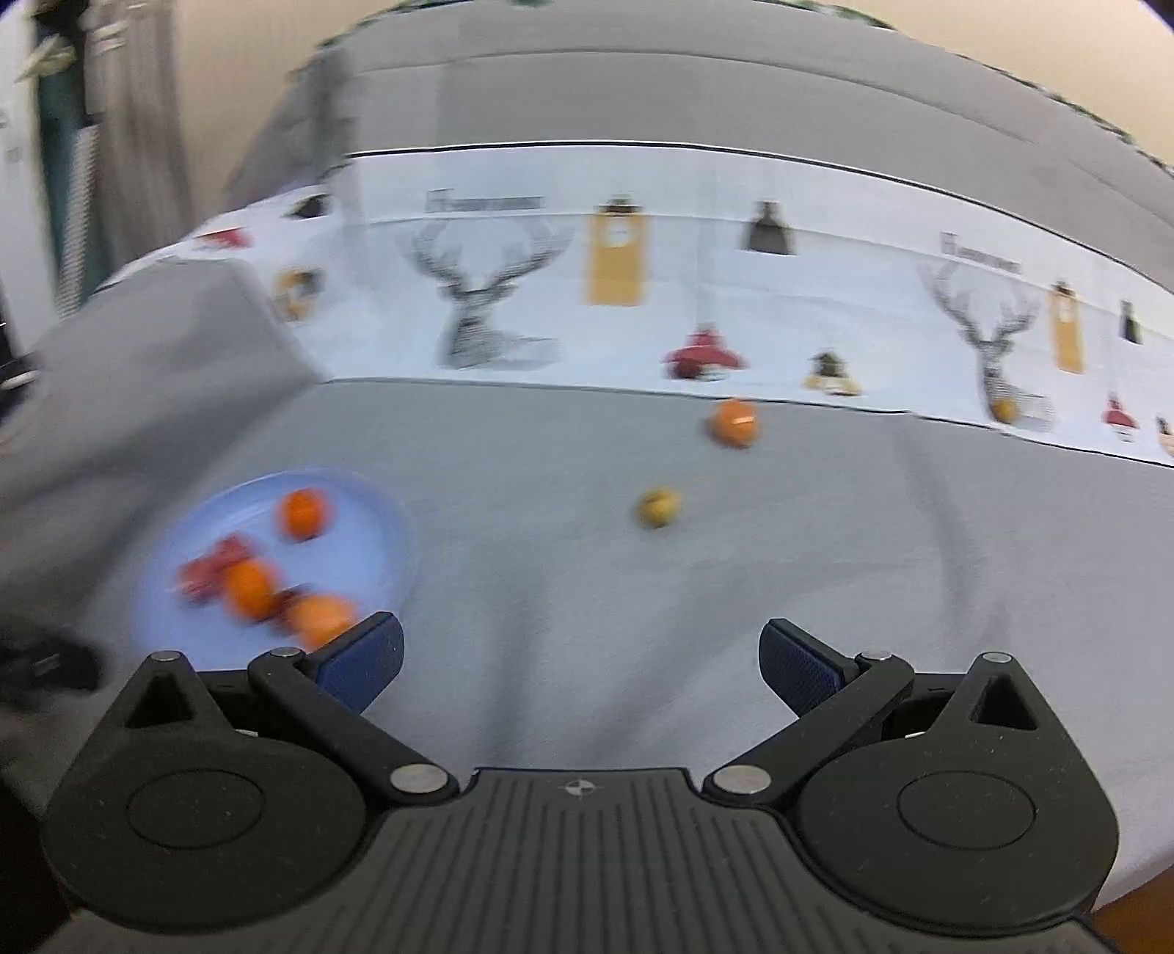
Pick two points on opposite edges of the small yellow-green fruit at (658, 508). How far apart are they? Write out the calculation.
Physical size ≈ 3.1 cm
Opposite edges: (636, 508), (681, 508)
Size in the image = 681 − 636 = 45 px
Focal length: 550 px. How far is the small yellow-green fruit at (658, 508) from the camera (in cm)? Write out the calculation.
Distance = focal length × physical size ÷ size in the image = 550 × 3.1 ÷ 45 = 37.9 cm
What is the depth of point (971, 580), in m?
0.324
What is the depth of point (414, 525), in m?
0.377
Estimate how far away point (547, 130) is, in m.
0.538
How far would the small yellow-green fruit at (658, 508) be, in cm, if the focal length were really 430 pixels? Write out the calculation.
Distance = focal length × physical size ÷ size in the image = 430 × 3.1 ÷ 45 = 29.6 cm
